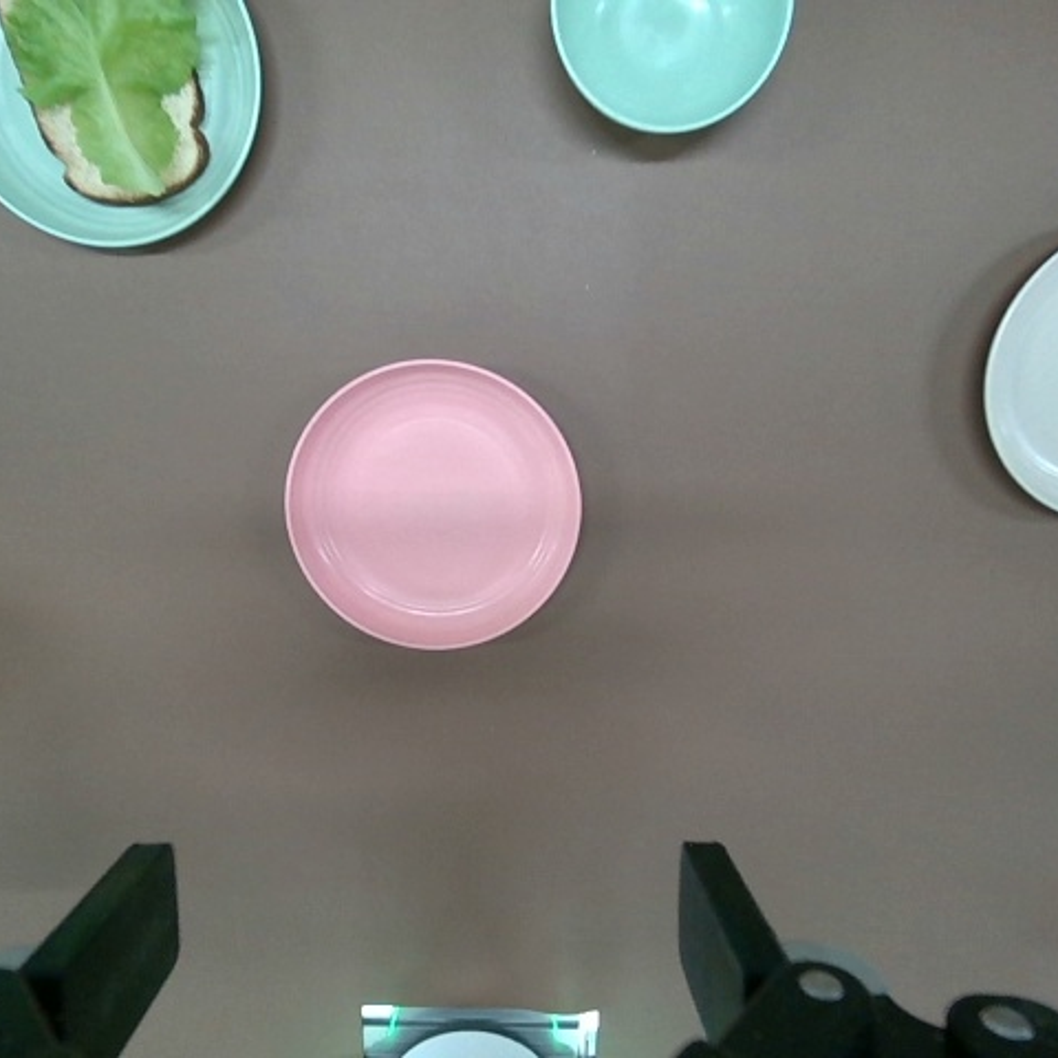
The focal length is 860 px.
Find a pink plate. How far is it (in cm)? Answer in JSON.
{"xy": [430, 474], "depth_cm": 59.1}
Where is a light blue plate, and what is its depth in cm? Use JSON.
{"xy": [657, 65], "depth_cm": 51.6}
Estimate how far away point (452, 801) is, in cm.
65.2
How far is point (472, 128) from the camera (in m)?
0.54
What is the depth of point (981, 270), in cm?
55.1
